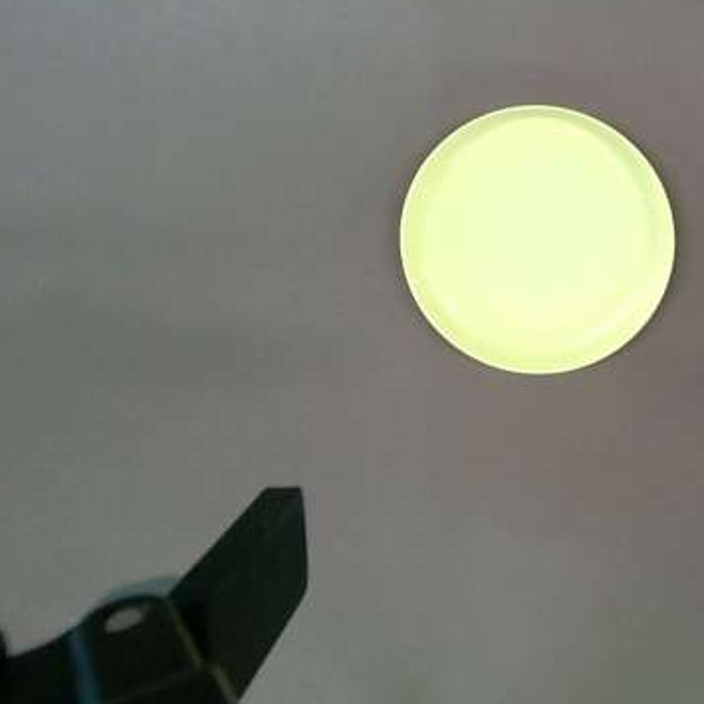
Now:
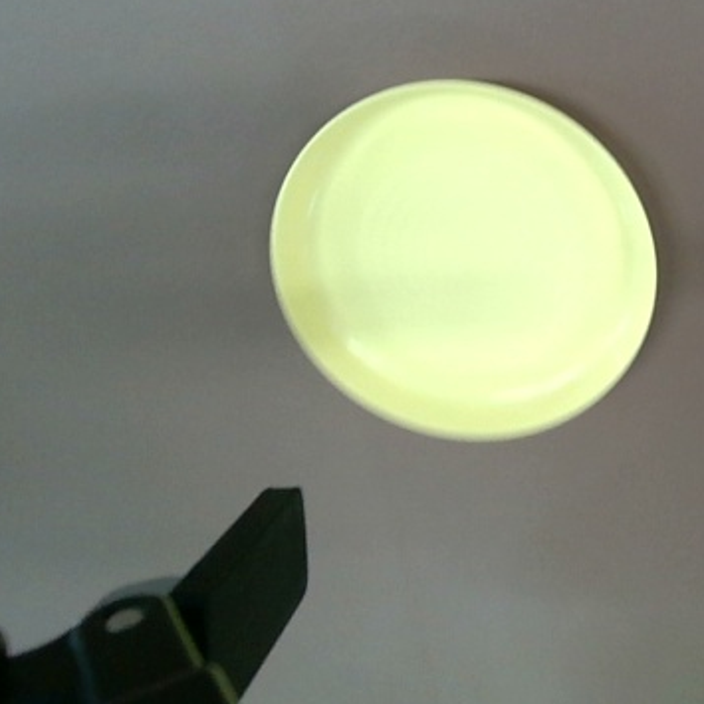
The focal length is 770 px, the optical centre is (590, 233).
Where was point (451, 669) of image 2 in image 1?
[440, 592]
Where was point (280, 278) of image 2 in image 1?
[403, 228]
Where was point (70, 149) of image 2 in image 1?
[265, 113]
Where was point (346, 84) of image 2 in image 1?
[480, 101]
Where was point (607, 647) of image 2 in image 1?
[575, 582]
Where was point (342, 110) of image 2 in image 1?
[472, 118]
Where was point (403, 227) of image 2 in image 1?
[496, 207]
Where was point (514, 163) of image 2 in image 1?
[584, 173]
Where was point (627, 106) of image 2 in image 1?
[667, 146]
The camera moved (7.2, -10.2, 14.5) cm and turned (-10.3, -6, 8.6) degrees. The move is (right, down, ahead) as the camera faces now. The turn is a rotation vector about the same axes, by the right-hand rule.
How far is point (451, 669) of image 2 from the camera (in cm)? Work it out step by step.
Same point in image 1: (440, 592)
Lens distortion: small
Corrected for the turn = (440, 592) rotated by (10.3, 6, -8.6) degrees = (570, 443)
Disparity in y = 443 - 669 = -226 px
Pixels from centre = 443 - 233 = 210 px
Depth = (focal length * move down - pixels from centre * move ahead) / disparity = (770 * (-10.2) - 210 * 14.5) / (-226) = (-7854 - 3045) / (-226) = -10899 / (-226) = 48.2 cm
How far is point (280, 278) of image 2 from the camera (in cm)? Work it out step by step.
Same point in image 1: (403, 228)
Lens distortion: small
Corrected for the turn = (403, 228) rotated by (10.3, 6, -8.6) degrees = (475, 112)
Disparity in x = 475 - 280 = 195 px
Pixels from centre = 475 - 590 = -115 px
Depth = (focal length * move right - pixels from centre * move ahead) / disparity = (770 * 7.2 - (-115) * 14.5) / 195 = (5544 - (-1667.5)) / 195 = 7211.5 / 195 = 37.0 cm
